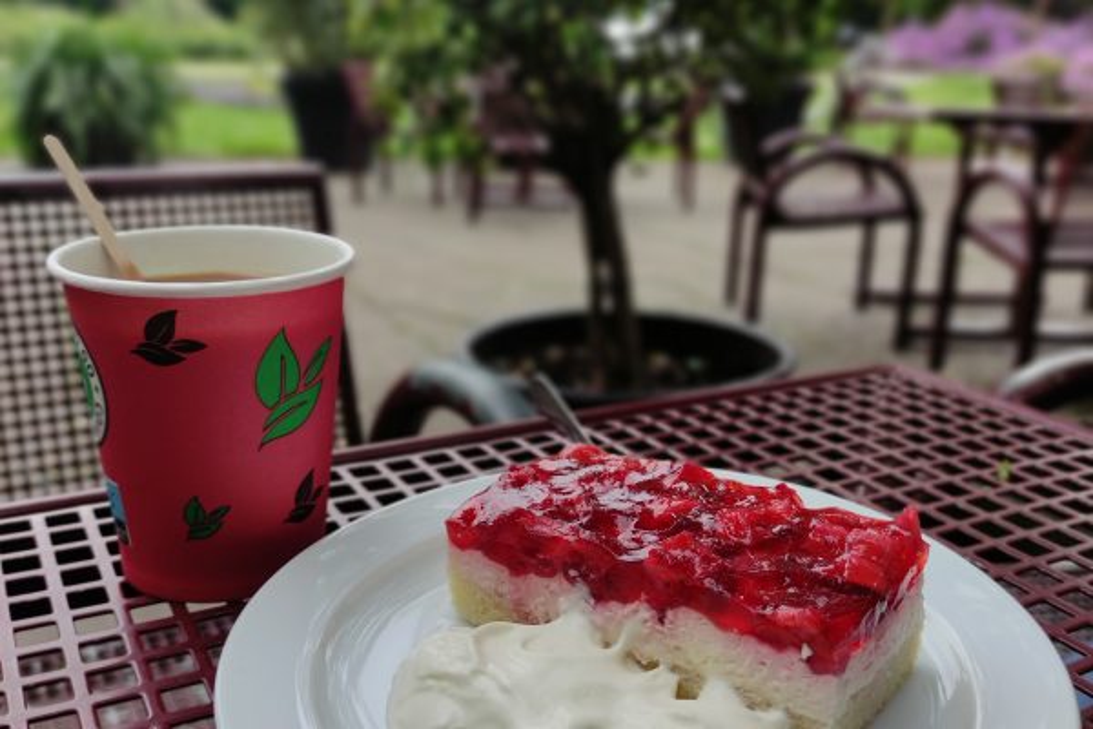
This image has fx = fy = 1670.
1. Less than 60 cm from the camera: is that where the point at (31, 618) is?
Yes
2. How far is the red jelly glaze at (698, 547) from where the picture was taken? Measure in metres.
0.378 m
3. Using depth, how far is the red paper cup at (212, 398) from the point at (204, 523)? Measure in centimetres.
3.2 cm
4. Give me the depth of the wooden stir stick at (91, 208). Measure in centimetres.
40.6 cm
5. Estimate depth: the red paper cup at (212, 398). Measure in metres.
0.394 m
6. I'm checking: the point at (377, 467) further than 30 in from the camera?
No
